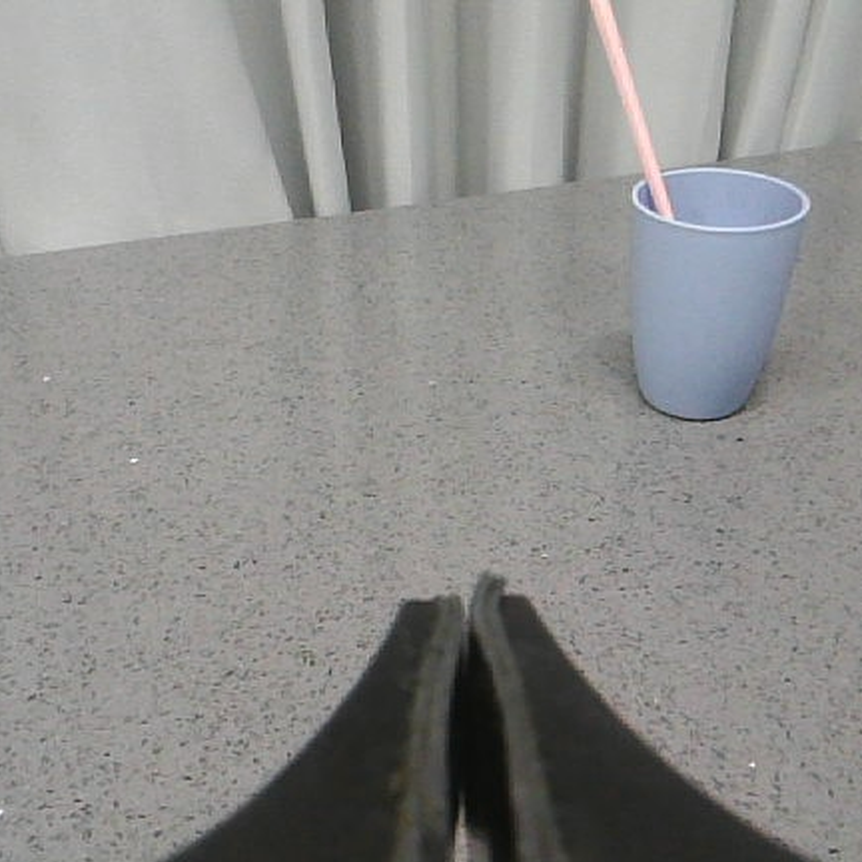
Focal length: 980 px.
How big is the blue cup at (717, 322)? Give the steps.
True size ≈ 12.0 cm
Edge pixels: (715, 418), (722, 169)
Apparent size = √((722 − 715)² + (418 − 169)²) = 249 px
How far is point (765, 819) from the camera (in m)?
0.300
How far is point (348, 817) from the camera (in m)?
0.071
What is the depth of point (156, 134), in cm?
65.3
